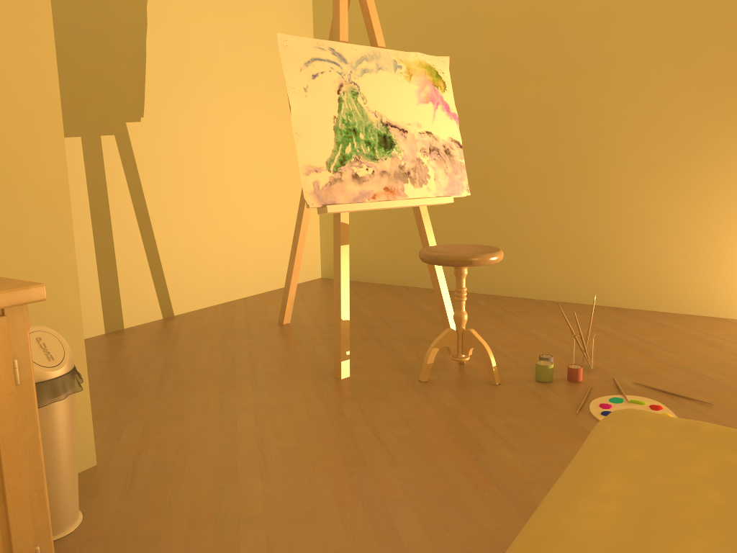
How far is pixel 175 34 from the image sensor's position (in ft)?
12.5

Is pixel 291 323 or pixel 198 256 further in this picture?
pixel 198 256

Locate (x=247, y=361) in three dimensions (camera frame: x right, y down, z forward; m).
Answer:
(-0.57, 0.40, 3.02)

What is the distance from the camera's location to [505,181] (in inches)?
167

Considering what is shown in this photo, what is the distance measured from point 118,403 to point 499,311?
230cm

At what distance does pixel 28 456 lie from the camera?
109 cm

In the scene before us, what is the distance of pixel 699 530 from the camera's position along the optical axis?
0.84m

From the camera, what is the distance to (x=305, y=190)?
2.61 metres

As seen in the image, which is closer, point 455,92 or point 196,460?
point 196,460

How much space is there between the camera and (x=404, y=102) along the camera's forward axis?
3.04 meters

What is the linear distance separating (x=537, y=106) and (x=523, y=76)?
0.21m

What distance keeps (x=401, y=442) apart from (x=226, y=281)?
8.25 ft

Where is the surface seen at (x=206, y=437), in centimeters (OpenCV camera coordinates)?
(-55, 55, 217)

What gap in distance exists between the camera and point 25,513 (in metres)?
1.09

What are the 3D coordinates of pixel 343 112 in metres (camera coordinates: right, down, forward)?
(-0.11, -0.71, 2.79)

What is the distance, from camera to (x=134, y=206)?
12.0ft

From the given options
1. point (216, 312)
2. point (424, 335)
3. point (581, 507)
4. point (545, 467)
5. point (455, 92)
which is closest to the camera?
point (581, 507)

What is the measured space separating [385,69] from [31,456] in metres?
2.37

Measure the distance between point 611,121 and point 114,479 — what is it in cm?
331

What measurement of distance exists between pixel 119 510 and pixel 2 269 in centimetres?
72

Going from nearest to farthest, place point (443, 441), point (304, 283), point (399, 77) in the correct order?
point (443, 441), point (399, 77), point (304, 283)

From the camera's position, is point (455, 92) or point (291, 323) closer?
point (291, 323)

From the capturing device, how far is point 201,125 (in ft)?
13.2
